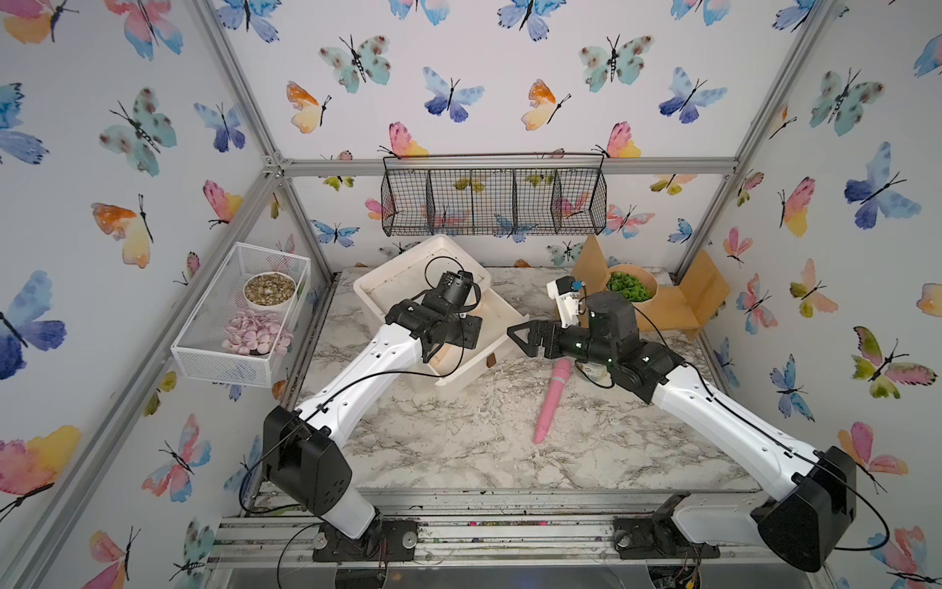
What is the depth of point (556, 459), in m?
0.859
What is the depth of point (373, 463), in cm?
85.8
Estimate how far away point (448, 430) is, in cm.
90.4
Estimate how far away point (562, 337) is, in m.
0.653
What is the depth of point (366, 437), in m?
0.896
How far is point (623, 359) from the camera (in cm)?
58.2
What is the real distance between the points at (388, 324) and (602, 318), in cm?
32.2
